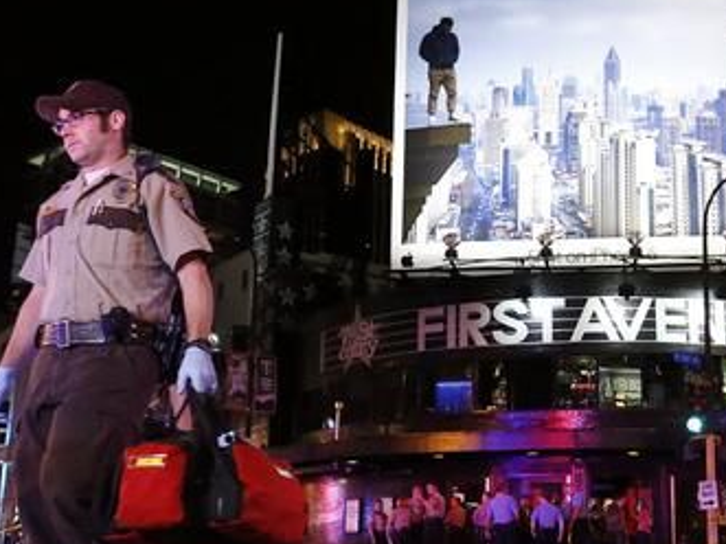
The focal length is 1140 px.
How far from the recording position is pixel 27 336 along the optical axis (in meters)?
4.07

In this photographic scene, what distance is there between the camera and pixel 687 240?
3542 cm

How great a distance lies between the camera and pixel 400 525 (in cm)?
2217

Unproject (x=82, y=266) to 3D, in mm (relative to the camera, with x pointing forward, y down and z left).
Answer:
(3983, -19, 979)

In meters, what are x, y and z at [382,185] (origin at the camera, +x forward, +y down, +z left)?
(54.44, -4.12, -0.94)

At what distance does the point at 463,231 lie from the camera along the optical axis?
3734 centimetres

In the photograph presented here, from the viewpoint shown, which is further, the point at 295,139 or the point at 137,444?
the point at 295,139

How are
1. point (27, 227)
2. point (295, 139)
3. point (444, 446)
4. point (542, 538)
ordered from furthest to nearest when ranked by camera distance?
point (27, 227) → point (295, 139) → point (444, 446) → point (542, 538)

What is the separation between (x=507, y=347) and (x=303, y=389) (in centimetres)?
949

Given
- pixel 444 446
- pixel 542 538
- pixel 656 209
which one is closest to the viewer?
pixel 542 538

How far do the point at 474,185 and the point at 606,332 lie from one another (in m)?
8.76

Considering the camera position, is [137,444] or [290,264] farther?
[290,264]

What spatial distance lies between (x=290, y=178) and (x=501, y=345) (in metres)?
18.3

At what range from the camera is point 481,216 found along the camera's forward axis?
123 feet

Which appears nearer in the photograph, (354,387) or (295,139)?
(354,387)

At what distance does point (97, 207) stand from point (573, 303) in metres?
28.6

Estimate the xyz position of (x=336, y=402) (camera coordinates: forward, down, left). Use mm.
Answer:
(36486, 4180, 844)

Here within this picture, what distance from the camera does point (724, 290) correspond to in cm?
3199

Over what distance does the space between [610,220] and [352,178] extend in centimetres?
1851

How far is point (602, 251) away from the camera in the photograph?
35.7m

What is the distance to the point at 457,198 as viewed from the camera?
37.9 m

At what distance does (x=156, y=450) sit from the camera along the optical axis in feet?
11.5

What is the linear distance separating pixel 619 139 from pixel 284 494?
116 feet
